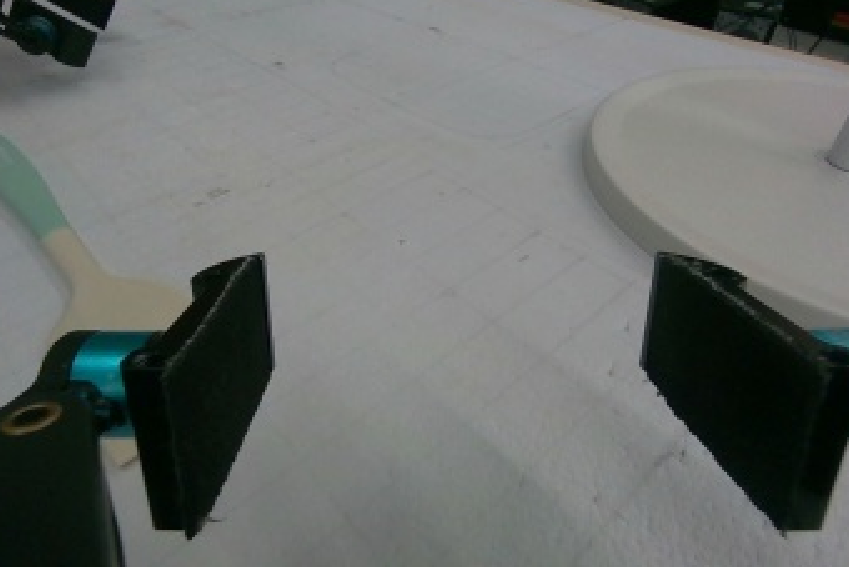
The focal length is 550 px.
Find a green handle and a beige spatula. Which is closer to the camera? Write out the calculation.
Green handle: pixel (11, 173), depth: about 22.9 cm
Beige spatula: pixel (113, 303), depth: about 17.5 cm
Compare the depths: 17.5 < 22.9
Answer: beige spatula
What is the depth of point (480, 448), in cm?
13.7
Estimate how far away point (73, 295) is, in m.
0.18
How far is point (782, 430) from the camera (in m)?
0.07
